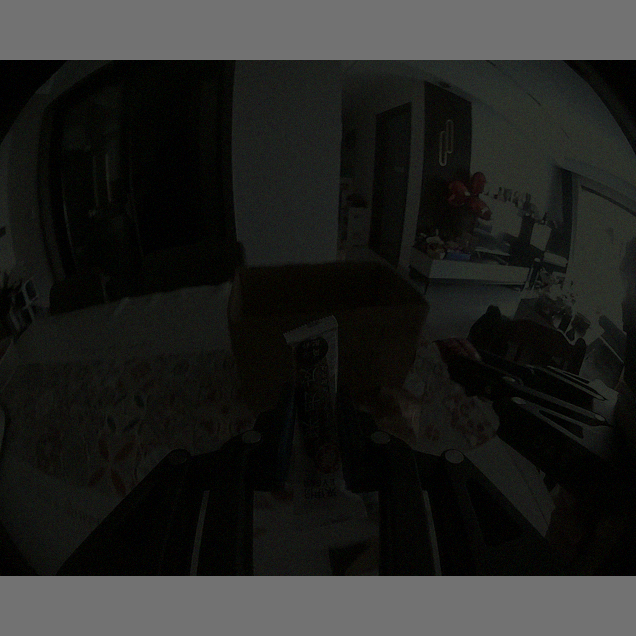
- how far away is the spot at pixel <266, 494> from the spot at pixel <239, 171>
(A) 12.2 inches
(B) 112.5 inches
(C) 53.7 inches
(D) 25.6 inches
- (C) 53.7 inches
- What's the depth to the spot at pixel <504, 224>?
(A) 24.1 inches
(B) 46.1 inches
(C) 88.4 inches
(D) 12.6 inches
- (C) 88.4 inches
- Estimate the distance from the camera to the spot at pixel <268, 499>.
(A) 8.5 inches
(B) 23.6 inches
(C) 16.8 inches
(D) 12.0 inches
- (A) 8.5 inches
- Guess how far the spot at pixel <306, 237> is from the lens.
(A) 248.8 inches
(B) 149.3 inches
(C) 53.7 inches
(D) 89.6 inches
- (C) 53.7 inches
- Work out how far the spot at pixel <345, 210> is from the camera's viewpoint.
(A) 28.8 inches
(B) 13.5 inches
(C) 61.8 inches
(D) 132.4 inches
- (D) 132.4 inches
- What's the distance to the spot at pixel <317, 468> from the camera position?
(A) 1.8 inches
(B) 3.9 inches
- (B) 3.9 inches
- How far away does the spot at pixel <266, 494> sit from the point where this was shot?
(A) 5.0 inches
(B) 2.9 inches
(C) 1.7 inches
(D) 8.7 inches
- (D) 8.7 inches
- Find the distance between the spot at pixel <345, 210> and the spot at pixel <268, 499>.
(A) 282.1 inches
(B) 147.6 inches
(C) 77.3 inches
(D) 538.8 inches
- (B) 147.6 inches
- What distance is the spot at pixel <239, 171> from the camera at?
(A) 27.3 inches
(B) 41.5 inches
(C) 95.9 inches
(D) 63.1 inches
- (B) 41.5 inches
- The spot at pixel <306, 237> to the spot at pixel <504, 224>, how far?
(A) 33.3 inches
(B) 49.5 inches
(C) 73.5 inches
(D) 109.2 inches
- (D) 109.2 inches
